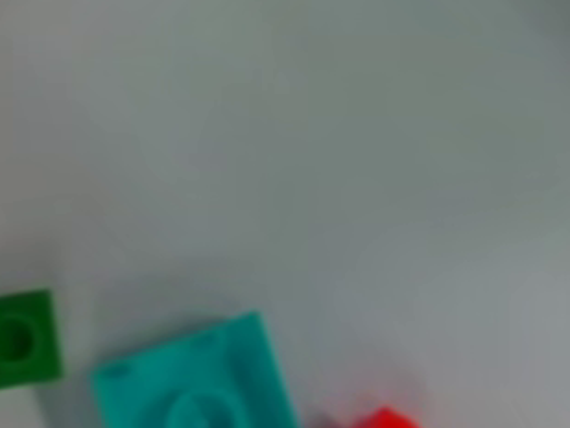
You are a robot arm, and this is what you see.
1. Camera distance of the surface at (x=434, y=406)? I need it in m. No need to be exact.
0.22 m
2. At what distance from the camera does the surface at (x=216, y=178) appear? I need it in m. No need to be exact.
0.21 m
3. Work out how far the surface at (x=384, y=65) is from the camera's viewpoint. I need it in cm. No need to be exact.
22 cm
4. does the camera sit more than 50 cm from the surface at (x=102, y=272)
Nope
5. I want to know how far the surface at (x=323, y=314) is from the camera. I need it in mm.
215 mm
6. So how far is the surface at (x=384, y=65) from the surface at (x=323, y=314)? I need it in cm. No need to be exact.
5 cm
